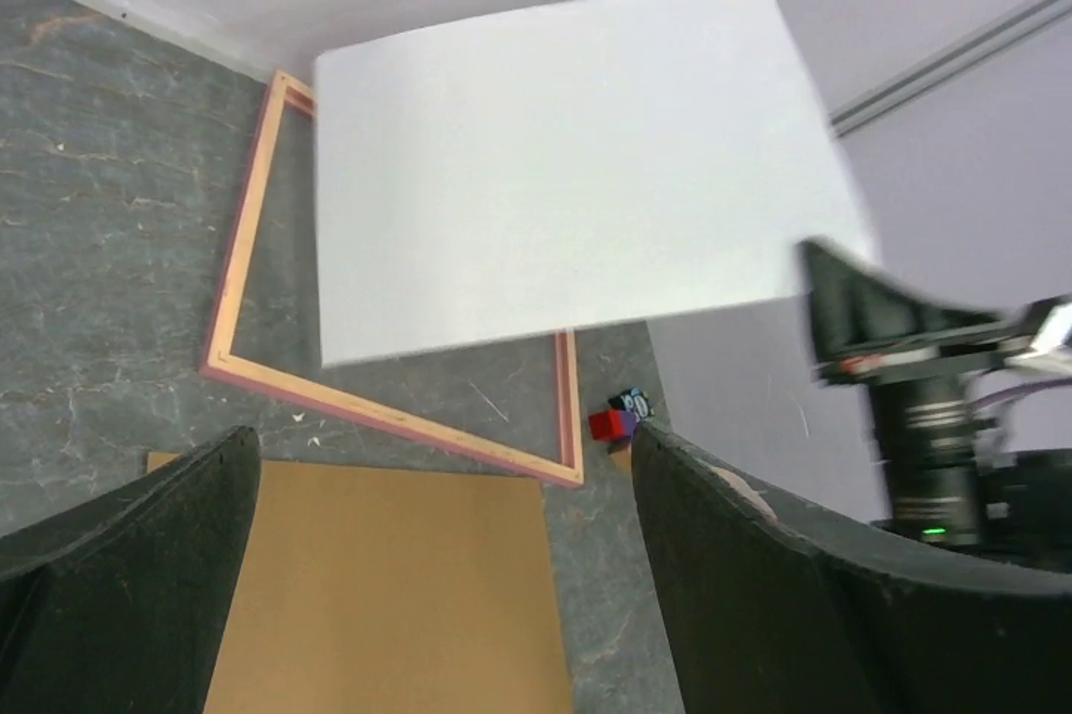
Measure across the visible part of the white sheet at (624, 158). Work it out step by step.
Physical size ≈ 40.6 cm
Edges: (318, 203), (829, 128)
Apparent size = sqrt((829 - 318)^2 + (203 - 128)^2) = 516 px
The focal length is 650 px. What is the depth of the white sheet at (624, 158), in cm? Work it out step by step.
Distance from the camera = focal length * physical size / apparent size = 650 * 40.6 / 516 = 51.1 cm
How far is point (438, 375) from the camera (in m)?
0.665
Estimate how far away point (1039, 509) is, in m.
0.364
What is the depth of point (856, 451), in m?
0.784
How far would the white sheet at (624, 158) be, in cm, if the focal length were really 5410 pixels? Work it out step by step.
Distance from the camera = focal length * physical size / apparent size = 5410 * 40.6 / 516 = 425.7 cm
